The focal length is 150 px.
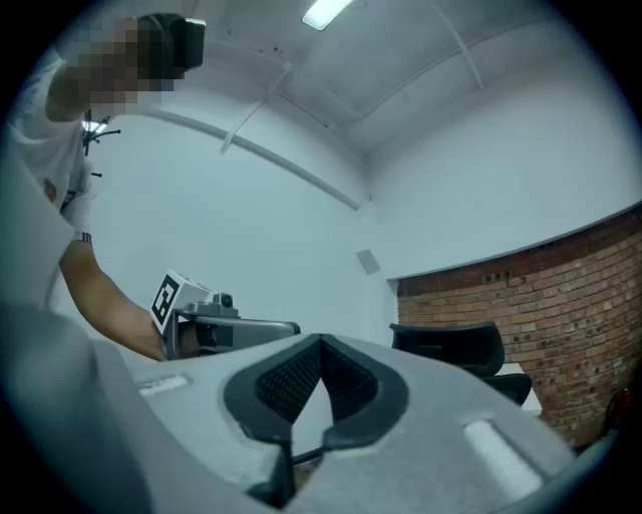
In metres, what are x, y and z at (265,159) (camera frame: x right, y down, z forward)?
(-0.465, -0.799, 1.084)

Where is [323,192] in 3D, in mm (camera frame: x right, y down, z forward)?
(16, -609, 1383)

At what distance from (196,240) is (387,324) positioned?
5.019 ft

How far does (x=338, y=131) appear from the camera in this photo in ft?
5.65

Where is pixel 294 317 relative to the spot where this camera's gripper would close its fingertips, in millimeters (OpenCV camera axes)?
(-169, 343, 819)

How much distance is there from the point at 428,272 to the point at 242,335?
1.35 meters

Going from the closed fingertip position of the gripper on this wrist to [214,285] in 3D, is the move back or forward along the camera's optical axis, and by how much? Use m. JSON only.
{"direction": "forward", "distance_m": 0.595}

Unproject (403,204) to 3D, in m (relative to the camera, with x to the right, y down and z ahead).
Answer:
(0.826, -0.523, 1.381)

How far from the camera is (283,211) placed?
3.526 feet

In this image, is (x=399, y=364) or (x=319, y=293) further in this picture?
(x=319, y=293)

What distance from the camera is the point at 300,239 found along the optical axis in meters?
1.10

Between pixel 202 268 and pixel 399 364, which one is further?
pixel 202 268

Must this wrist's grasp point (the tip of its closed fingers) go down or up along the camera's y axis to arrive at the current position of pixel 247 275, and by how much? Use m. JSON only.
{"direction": "down", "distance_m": 0.060}

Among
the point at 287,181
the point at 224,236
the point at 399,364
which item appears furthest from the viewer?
the point at 287,181

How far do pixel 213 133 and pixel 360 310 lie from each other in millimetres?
1940

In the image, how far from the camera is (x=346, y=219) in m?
1.49

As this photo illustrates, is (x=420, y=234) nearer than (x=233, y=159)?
No

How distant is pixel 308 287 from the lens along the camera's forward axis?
1.04 meters

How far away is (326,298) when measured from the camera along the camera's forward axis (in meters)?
1.11

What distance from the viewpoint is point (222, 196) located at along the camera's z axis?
0.83 meters

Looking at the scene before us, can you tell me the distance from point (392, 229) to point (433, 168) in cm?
76.5

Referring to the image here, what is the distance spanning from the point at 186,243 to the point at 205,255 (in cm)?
12.8

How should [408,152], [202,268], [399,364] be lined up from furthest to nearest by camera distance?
1. [408,152]
2. [202,268]
3. [399,364]

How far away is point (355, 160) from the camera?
183.5 cm

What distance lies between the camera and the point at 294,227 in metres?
1.10

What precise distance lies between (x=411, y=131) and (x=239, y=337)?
2488 mm

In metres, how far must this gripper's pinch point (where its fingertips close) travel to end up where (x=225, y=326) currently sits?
0.09
